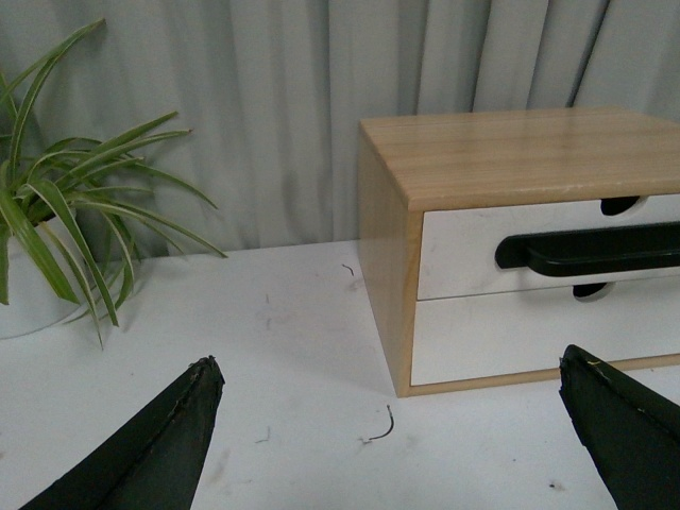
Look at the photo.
<question>farther from camera: the drawer at column 457, row 255 or the spot at pixel column 310, row 293?</question>
<answer>The spot at pixel column 310, row 293</answer>
<question>Which of the spot at pixel column 269, row 367 or the spot at pixel column 182, row 313 is the shorter distance from the camera?</question>
<answer>The spot at pixel column 269, row 367</answer>
<question>Along the optical axis, what's the offset from the spot at pixel column 515, row 463 to the spot at pixel column 2, row 336?</question>
<answer>Approx. 150 millimetres</answer>
